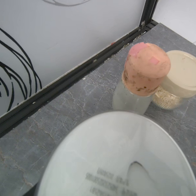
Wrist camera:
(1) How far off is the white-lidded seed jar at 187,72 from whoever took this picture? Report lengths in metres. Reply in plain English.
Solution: I'd estimate 0.151 m.
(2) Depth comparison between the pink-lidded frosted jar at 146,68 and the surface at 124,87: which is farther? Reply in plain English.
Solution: It's the surface at 124,87.
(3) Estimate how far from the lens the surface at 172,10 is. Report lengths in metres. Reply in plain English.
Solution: 0.311 m, roughly.
